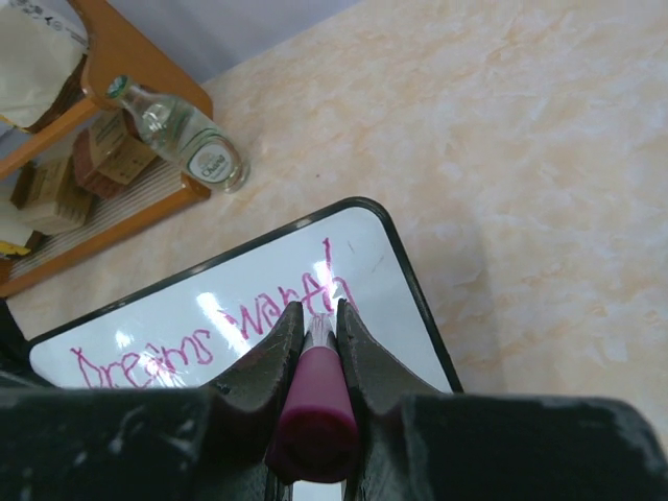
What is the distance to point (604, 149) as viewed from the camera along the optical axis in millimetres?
303

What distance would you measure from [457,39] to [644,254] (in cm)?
27.6

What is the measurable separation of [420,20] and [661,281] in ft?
1.17

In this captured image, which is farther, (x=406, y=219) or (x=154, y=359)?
(x=406, y=219)

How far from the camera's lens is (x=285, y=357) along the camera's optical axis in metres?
0.10

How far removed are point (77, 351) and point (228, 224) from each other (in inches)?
8.90

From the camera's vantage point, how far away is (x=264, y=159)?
0.50 m

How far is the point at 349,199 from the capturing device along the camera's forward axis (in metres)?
0.22

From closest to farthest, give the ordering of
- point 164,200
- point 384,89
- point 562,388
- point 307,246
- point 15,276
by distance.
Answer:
1. point 307,246
2. point 562,388
3. point 384,89
4. point 164,200
5. point 15,276

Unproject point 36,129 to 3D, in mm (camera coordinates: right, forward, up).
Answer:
(-339, 460, 141)

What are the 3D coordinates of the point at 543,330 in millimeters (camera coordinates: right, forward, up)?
(145, 281, -53)

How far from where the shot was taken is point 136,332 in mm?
279

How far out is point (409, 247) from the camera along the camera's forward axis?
13.99 inches

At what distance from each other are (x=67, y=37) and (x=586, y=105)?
19.30 inches

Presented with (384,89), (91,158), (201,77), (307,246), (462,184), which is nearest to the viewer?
(307,246)

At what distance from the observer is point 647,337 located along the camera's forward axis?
9.88 inches

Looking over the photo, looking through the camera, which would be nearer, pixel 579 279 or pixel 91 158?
pixel 579 279

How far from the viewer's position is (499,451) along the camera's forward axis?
33mm

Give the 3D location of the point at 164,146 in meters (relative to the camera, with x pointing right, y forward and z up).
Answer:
(-0.176, 0.422, 0.111)

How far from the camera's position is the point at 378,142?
1.366 feet

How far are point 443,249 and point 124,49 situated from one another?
16.73 inches

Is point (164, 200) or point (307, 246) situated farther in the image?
point (164, 200)

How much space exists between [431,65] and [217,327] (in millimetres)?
337
